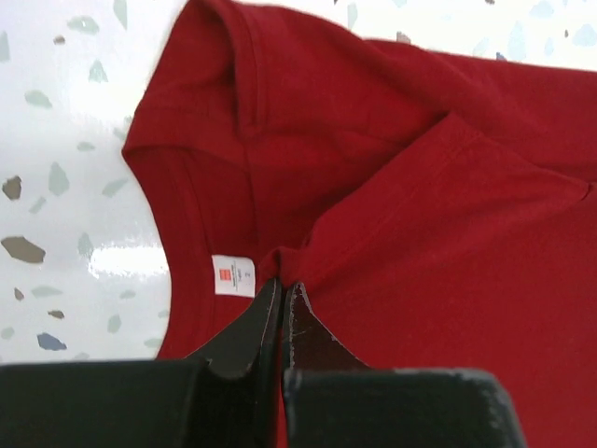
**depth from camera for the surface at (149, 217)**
Around 206 millimeters

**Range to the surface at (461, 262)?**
Around 266 millimeters

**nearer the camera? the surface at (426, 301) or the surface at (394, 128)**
The surface at (394, 128)

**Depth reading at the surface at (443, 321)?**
Around 274 millimeters

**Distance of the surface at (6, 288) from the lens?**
Around 196 millimeters

